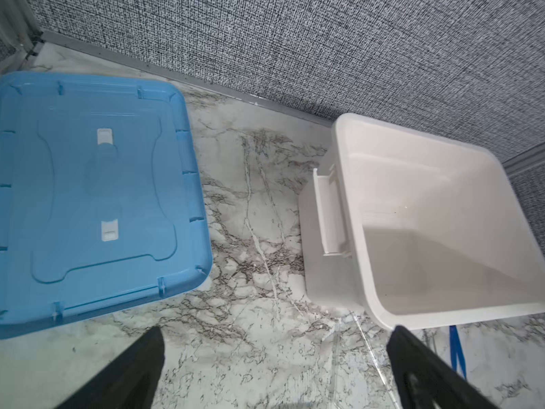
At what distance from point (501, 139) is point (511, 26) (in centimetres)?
33.8

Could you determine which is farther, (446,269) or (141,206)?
(446,269)

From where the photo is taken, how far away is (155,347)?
8.6 centimetres

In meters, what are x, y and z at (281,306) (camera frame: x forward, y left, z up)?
(0.347, -0.014, -0.146)

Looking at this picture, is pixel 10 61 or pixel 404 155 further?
pixel 10 61

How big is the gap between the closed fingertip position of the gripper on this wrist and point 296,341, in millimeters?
281

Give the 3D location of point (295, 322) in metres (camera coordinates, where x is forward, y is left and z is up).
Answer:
(0.345, -0.036, -0.169)

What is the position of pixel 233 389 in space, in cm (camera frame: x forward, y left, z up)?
(28.9, 5.1, -22.3)

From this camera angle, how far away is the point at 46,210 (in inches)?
11.41

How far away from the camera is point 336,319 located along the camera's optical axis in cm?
36.7

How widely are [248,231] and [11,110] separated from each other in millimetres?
360

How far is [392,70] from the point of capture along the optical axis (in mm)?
469

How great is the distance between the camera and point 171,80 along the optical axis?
44.1 cm

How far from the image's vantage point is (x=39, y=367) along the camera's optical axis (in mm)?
242

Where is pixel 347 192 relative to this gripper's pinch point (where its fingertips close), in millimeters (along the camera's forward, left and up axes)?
(144, -78, 65)

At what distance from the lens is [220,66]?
0.466 meters

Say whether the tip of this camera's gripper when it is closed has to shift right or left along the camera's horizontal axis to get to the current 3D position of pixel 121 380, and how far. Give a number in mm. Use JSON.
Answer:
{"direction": "left", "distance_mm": 46}

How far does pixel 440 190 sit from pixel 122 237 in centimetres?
54.2

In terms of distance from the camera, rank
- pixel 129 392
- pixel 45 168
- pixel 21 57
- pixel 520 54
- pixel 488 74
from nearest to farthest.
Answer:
pixel 129 392 → pixel 45 168 → pixel 21 57 → pixel 520 54 → pixel 488 74

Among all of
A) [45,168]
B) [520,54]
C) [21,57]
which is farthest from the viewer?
[520,54]

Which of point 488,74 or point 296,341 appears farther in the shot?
point 488,74

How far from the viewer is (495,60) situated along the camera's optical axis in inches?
17.56

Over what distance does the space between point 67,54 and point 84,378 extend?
17.66 inches

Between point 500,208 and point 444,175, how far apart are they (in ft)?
0.302

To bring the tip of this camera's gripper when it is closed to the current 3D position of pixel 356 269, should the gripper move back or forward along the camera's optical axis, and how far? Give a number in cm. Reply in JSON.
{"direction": "forward", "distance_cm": 12.2}

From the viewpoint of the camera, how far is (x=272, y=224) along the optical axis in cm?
39.3

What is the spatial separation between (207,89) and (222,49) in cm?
7.2
